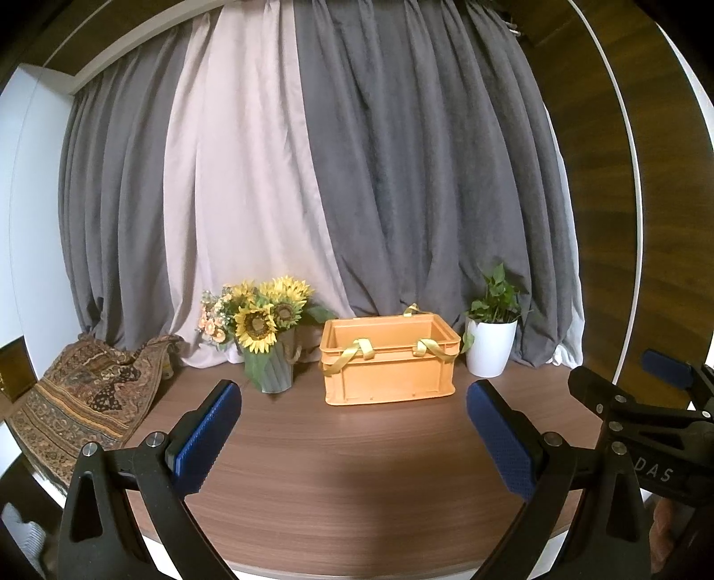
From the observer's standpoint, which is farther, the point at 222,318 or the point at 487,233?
the point at 487,233

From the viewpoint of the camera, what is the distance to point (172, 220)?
2.079 feet

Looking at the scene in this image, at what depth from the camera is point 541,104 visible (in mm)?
466

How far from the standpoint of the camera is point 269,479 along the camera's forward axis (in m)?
0.37

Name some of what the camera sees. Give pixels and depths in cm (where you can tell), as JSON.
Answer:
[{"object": "wooden table", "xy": [347, 469], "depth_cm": 40.0}, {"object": "orange crate", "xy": [389, 362], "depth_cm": 54.7}, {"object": "sunflower vase", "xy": [267, 339], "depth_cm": 51.4}, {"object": "patterned cloth", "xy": [85, 401]}]

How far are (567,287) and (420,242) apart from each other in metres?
0.43

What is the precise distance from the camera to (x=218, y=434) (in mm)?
80

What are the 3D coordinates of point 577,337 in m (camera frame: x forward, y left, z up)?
(0.579, -0.628, -0.097)

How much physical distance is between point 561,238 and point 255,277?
0.81 metres

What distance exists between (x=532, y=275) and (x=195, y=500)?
0.90m

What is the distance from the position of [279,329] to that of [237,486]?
1.029ft

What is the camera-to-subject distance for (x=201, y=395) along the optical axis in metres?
0.60

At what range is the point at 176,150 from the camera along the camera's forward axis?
0.57 metres

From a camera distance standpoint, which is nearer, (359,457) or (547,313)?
(359,457)

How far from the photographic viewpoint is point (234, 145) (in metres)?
0.58

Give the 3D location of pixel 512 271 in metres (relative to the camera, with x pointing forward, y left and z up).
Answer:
(0.642, -0.423, 0.086)

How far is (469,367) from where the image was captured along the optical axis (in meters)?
0.67

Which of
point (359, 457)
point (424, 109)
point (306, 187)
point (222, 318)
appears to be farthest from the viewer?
point (306, 187)
